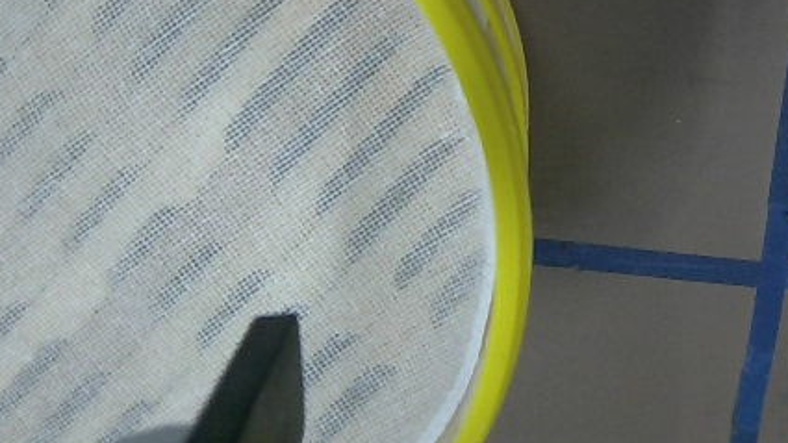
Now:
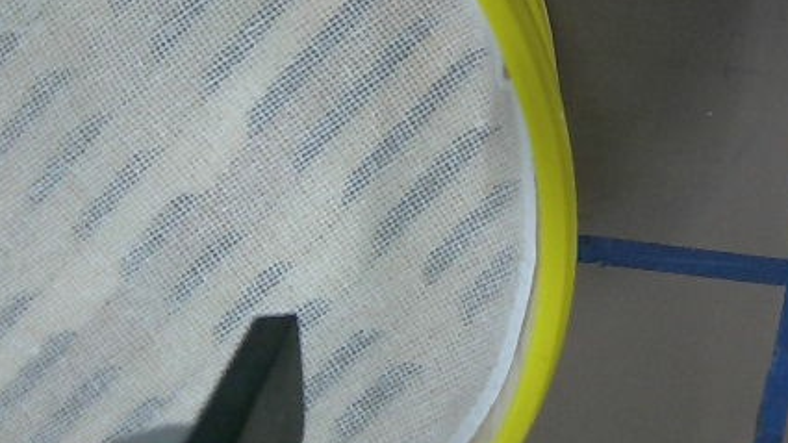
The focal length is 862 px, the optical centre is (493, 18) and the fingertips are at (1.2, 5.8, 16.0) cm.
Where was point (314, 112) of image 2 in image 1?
[287, 127]
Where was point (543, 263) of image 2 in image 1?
[501, 268]
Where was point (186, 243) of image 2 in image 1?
[169, 254]
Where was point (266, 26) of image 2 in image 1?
[239, 48]
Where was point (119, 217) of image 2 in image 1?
[105, 230]
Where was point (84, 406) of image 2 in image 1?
[75, 411]
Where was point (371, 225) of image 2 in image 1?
[344, 233]
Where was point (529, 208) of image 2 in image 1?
[489, 215]
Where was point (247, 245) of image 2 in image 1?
[227, 255]
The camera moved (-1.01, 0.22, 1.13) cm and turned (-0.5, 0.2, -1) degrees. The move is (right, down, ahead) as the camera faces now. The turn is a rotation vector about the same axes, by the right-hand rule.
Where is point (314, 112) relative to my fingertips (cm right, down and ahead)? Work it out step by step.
In image 1: (287, 127)
Lens distortion: small
Without the rotation = (287, 127) rotated by (0.5, -0.2, 1) degrees = (282, 116)
Parallax in x = 282 - 314 = -32 px
Pixels from centre = 282 - 493 = -211 px
Depth = (focal length × move right - pixels from centre × move ahead) / parallax = (862 × (-1.01) - (-211) × 1.13) / (-32) = (-870.62 - (-238.43)) / (-32) = -632.19 / (-32) = 19.8 cm
Right of the camera = (x - centre x) × depth / focal length = (314 - 493) × 19.8 / 862 = -4.1 cm
Down from the camera = (y - centre y) × depth / focal length = (112 - 18) × 19.8 / 862 = 2.2 cm
Offset = (right, down, depth) - fingertips = (-4.1, 2.2, 19.8) - (1.2, 5.8, 16.0) = (-5.3, -3.6, 3.8) cm
Between the fingers? no
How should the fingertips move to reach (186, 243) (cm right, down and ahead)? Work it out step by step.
In image 1: (169, 254)
Lens distortion: small
Without the rotation = (169, 254) rotated by (0.5, -0.2, 1) degrees = (162, 241)
Parallax in x = 162 - 186 = -24 px
Pixels from centre = 162 - 493 = -331 px
Depth = (focal length × move right - pixels from centre × move ahead) / parallax = (862 × (-1.01) - (-331) × 1.13) / (-24) = (-870.62 - (-374.03)) / (-24) = -496.59 / (-24) = 20.7 cm
Right of the camera = (x - centre x) × depth / focal length = (186 - 493) × 20.7 / 862 = -7.4 cm
Down from the camera = (y - centre y) × depth / focal length = (243 - 18) × 20.7 / 862 = 5.4 cm
Offset = (right, down, depth) - fingertips = (-7.4, 5.4, 20.7) - (1.2, 5.8, 16.0) = (-8.6, -0.4, 4.7) cm
Between the fingers? no
